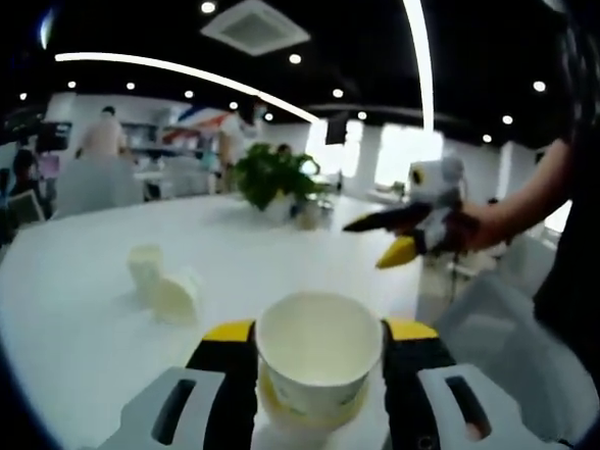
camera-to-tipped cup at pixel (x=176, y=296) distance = 24.4 cm
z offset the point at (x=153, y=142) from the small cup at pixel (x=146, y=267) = 366.9 cm
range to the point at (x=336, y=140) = 213.2 cm
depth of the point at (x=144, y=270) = 25.2 cm
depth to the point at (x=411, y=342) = 7.5 cm
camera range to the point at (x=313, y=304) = 12.6 cm
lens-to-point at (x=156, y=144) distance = 400.2 cm
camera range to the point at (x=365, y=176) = 526.9 cm
